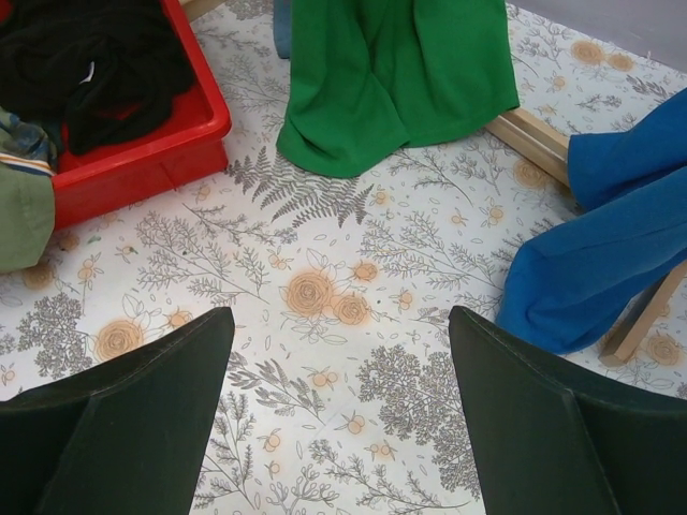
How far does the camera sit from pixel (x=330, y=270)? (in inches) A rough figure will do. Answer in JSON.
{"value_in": 16}
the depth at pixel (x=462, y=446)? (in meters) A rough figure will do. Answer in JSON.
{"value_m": 0.34}
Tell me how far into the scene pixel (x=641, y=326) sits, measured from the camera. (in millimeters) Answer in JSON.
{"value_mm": 356}
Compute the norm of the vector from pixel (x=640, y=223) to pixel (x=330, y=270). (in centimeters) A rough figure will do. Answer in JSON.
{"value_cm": 24}
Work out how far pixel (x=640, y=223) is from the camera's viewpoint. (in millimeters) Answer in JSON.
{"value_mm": 256}
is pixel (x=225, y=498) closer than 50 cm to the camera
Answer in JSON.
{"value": true}
